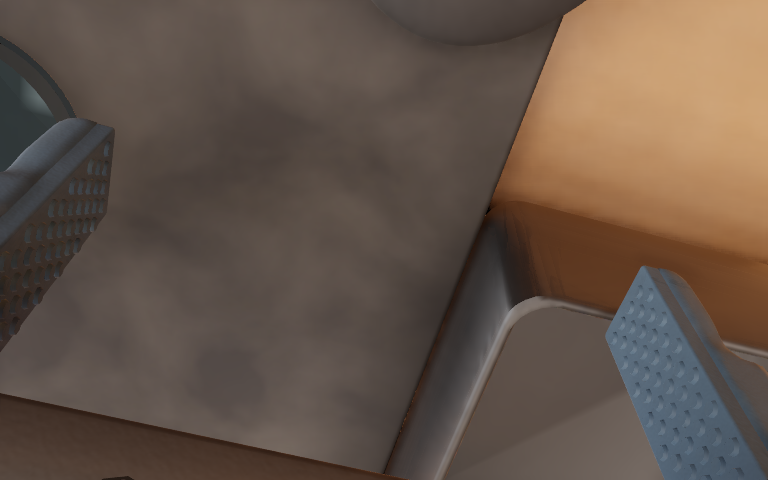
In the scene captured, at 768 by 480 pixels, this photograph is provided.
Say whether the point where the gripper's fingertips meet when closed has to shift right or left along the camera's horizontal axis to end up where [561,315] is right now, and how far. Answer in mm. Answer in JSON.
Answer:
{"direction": "right", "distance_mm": 58}

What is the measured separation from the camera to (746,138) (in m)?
0.20

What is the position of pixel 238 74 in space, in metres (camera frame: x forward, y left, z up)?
(0.185, 0.037, 0.042)

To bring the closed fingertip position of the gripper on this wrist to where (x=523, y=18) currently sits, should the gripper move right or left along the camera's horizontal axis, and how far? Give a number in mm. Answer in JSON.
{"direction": "right", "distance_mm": 31}

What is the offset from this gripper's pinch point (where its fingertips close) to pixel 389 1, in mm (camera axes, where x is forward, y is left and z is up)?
(0, -2, 50)

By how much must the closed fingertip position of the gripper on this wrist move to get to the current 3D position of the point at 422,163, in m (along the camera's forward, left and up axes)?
(0.043, -0.012, 0.020)

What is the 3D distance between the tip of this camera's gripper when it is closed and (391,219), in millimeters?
52

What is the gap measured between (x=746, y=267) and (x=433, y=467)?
0.354 ft

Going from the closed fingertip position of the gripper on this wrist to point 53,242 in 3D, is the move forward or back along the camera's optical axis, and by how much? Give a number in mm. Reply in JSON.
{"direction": "back", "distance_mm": 31}

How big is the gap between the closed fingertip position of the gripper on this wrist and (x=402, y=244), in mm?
56

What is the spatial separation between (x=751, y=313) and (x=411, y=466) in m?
0.11

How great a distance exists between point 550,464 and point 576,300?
0.389ft

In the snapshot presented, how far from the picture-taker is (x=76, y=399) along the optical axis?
240 millimetres

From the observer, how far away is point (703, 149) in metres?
0.21

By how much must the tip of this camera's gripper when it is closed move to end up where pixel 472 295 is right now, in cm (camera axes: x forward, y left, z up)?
(5.0, -2.6, -1.6)

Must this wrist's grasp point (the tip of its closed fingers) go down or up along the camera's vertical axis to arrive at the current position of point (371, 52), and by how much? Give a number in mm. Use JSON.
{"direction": "up", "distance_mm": 47}

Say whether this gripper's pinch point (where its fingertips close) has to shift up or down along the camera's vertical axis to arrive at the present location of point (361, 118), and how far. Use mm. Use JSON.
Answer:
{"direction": "up", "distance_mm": 32}

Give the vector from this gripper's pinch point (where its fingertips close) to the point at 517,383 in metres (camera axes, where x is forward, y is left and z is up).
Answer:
(0.092, -0.046, -0.049)

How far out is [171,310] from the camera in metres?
0.22

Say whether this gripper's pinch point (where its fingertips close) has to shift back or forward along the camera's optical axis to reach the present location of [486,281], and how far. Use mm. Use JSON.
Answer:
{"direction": "forward", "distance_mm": 39}
